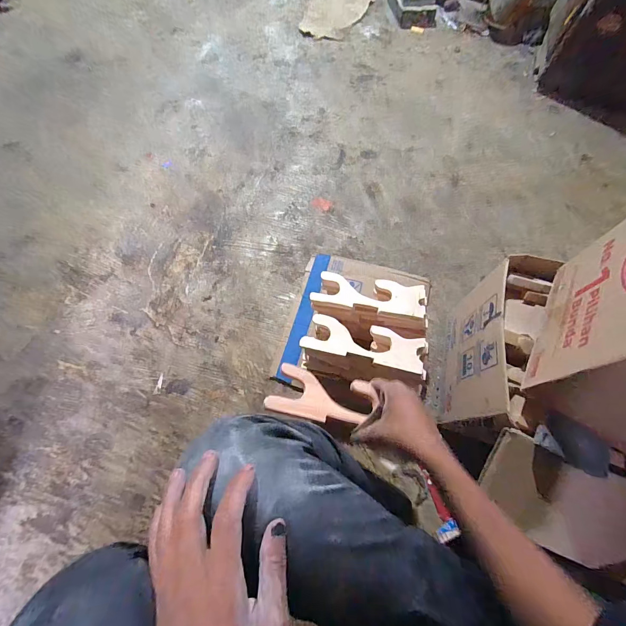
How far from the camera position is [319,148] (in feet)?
3.390

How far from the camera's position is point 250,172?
3.267 feet

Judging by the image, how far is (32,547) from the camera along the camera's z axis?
0.618m

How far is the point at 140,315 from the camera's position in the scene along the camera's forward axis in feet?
2.621

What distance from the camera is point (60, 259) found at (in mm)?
876

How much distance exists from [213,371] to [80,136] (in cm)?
97.0

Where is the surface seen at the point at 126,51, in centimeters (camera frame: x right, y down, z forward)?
(-73.4, -103.4, 126.1)

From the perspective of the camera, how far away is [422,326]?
66.0cm

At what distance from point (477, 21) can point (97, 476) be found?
202.2 centimetres

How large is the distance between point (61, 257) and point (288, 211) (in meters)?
0.613

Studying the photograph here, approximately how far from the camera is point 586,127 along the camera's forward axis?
3.568 ft

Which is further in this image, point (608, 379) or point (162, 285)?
point (162, 285)

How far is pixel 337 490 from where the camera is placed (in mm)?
310

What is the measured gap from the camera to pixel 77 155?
1.056 m

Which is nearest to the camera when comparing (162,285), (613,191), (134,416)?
(134,416)

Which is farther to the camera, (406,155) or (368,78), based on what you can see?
(368,78)

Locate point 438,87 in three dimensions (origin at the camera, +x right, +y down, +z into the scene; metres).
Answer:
(0.467, -0.842, 1.152)

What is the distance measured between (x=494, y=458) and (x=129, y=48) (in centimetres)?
179.6

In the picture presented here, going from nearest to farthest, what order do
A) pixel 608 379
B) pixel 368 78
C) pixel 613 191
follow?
pixel 608 379 → pixel 613 191 → pixel 368 78

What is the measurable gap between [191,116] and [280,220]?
0.562 m

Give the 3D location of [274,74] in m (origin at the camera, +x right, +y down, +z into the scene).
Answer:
(-0.145, -0.901, 1.187)

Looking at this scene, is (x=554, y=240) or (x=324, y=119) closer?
(x=554, y=240)

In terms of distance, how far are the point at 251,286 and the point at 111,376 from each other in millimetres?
368
